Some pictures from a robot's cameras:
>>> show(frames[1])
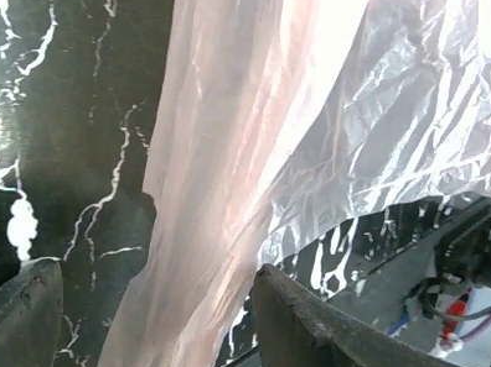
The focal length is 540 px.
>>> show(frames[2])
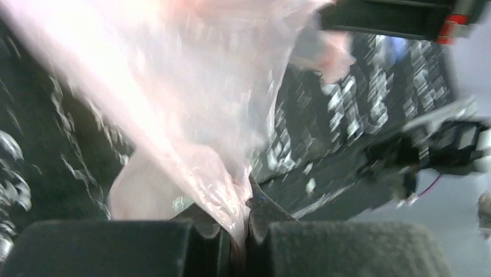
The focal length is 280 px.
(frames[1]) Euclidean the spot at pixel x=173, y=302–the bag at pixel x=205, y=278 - 0.5 inches
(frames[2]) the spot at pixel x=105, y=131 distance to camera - 12.6 inches
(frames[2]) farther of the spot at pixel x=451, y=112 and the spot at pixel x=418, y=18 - the spot at pixel x=451, y=112
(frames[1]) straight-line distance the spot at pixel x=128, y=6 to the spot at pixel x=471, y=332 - 21.7 inches
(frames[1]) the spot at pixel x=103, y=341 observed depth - 6.6 inches
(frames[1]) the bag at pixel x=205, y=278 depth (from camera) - 6.0 inches
